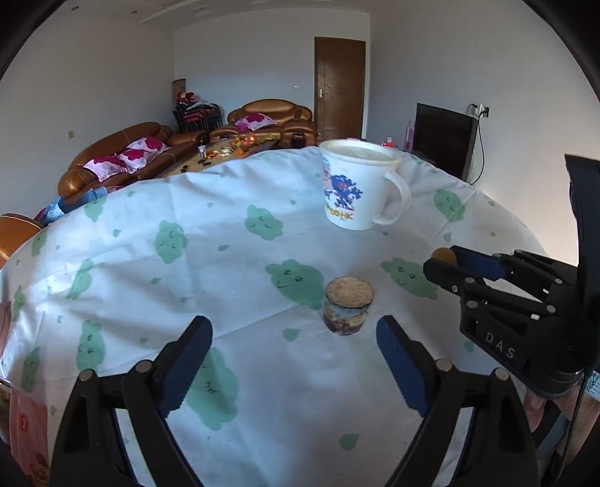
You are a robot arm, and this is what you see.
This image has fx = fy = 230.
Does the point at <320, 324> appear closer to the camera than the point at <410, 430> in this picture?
No.

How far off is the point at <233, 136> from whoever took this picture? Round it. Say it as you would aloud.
Two hundred seventy-nine centimetres.

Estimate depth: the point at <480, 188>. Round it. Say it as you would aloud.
Ninety-eight centimetres.

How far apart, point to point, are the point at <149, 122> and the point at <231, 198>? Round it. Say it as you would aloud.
Three hundred forty-nine centimetres.

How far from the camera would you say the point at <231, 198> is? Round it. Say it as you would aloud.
Twenty-nine centimetres.

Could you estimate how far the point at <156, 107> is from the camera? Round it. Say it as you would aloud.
Two hundred sixty-six centimetres.

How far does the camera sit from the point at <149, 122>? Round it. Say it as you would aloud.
Two hundred forty-three centimetres.

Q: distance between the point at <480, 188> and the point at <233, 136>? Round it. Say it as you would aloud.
Two hundred ninety-four centimetres.

